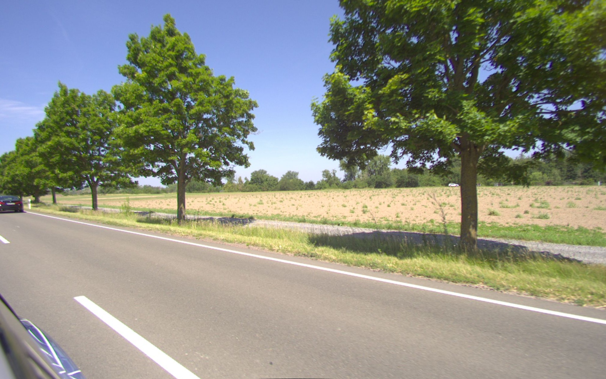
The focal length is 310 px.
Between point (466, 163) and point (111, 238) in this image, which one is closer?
point (466, 163)

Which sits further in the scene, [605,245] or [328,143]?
[605,245]

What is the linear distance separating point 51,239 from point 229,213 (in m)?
20.7

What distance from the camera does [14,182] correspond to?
46300 mm

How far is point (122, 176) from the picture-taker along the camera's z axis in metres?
27.7

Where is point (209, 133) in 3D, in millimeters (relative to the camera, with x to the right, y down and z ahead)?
(-5626, -3380, 20019)

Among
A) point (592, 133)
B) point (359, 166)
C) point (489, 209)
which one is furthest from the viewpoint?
point (489, 209)

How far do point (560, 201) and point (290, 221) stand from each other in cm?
3290

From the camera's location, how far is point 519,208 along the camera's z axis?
28.3 meters

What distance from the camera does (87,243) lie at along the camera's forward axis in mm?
9673

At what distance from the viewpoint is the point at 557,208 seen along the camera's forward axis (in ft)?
88.8

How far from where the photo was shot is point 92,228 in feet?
46.3

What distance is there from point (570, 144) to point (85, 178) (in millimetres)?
32370

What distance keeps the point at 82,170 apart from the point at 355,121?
29.6 meters

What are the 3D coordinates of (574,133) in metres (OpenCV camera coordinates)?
(5.35, -1.04, 6.11)

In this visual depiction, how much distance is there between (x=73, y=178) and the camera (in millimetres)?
25706

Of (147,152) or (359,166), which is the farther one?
(147,152)

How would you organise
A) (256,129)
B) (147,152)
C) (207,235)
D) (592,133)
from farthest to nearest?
1. (256,129)
2. (147,152)
3. (207,235)
4. (592,133)

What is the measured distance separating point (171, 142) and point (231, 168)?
14.3ft

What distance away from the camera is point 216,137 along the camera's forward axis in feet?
53.8

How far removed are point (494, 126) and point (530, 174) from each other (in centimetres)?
285

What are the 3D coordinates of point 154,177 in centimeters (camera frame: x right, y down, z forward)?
(-800, -63, 1756)

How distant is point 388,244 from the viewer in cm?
1243
